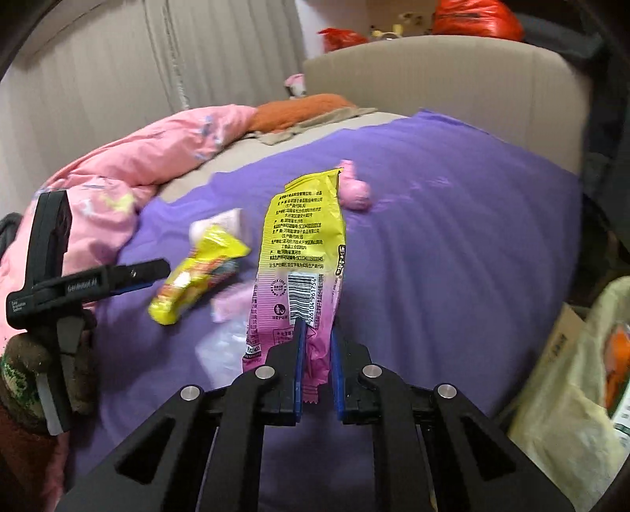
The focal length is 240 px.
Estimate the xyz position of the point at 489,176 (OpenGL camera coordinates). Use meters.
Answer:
(0.282, 0.143, -0.300)

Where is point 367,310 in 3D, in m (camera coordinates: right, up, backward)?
(0.041, -0.035, -0.184)

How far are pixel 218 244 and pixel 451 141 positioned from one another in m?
0.528

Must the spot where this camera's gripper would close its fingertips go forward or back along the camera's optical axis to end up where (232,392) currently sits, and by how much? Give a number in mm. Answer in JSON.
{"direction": "back", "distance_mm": 66}

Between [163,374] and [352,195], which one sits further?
[352,195]

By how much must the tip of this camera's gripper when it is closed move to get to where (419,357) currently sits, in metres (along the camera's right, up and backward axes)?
(0.070, -0.026, -0.015)

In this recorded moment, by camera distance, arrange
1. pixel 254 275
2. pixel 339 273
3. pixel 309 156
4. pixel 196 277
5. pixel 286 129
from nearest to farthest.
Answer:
pixel 339 273, pixel 196 277, pixel 254 275, pixel 309 156, pixel 286 129

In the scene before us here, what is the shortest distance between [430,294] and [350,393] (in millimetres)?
138

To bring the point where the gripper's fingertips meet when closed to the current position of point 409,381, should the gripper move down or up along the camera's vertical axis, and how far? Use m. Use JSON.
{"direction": "down", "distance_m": 0.038}

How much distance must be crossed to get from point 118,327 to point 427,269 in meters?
0.346

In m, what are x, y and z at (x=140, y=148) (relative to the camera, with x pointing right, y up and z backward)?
(-0.471, 0.316, -0.477)

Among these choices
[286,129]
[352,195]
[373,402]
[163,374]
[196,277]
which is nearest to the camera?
[373,402]

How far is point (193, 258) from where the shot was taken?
0.770 feet

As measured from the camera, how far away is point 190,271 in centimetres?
21.8

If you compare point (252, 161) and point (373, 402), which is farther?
point (252, 161)

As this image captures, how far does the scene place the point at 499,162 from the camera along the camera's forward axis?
334mm

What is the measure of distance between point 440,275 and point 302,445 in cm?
16.9

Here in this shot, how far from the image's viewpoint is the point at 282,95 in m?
1.785

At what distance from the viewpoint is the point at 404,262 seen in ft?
0.686

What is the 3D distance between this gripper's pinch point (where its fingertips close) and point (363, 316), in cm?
6.3

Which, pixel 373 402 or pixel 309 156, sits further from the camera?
pixel 309 156

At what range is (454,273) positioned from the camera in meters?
0.187

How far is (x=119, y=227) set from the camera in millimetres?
355

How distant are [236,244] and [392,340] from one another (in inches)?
7.05

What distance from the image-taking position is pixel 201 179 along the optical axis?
556 millimetres

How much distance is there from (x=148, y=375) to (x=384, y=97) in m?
1.075

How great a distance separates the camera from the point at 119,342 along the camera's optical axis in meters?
0.200
